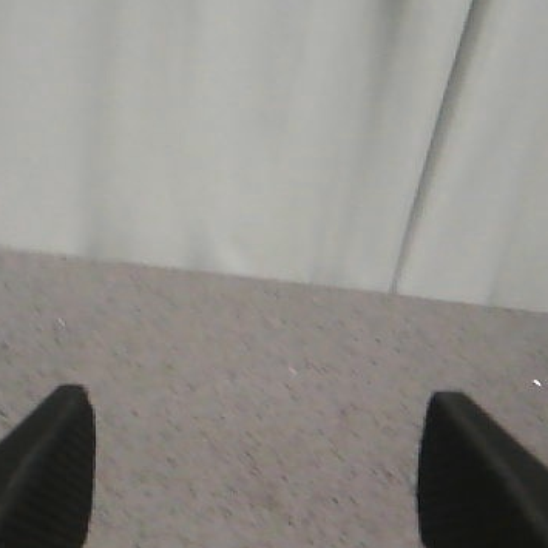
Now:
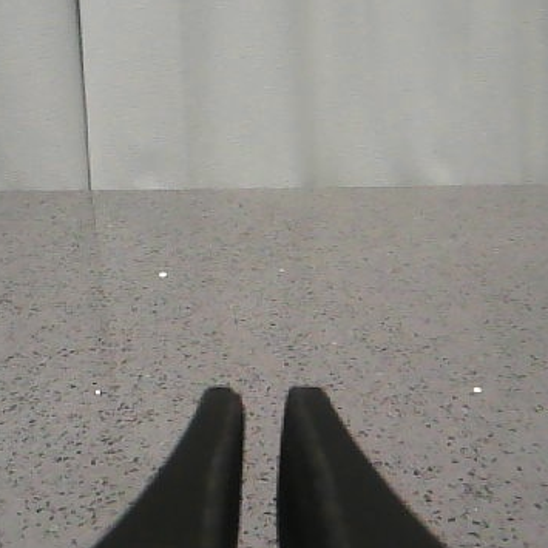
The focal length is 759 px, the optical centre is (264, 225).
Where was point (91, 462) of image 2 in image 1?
out of view
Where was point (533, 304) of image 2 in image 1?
[289, 507]
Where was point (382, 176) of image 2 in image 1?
[172, 250]
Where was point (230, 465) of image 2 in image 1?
on the gripper
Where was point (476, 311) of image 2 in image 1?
[231, 515]
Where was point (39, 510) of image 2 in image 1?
out of view
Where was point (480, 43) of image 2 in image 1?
[297, 143]
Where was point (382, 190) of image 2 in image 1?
[169, 273]
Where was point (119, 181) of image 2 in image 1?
out of view
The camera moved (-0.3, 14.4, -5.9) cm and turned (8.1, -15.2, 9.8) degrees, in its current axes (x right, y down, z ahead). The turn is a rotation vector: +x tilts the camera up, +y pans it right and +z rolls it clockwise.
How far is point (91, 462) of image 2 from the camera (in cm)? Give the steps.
Same point in image 1: out of view, so can't triangulate
Depth by eye ≈ 28.6 cm
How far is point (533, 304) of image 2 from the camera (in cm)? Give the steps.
Same point in image 1: (289, 507)
Lens distortion: small
With the camera's turn undone = (289, 507) rotated by (-8.1, 15.2, -9.8) degrees = (571, 629)
Parallax in y = 629 − 304 = 325 px
Pixels from centre = 629 − 225 = 404 px
Depth = (focal length × move down − pixels from centre × move ahead) / parallax = (759 × 14.4 − 404 × (-5.9)) / 325 = (10929.6 − (-2383.6)) / 325 = 13313.2 / 325 = 41.0 cm
